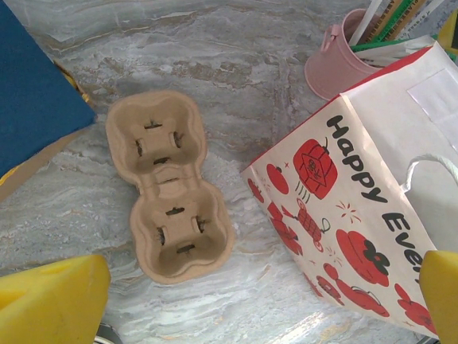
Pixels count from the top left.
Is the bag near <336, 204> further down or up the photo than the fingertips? up
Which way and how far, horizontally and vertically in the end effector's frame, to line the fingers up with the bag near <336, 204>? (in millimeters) 61 to the right, 75 down
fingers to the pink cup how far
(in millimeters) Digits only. 414
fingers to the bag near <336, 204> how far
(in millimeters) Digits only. 172
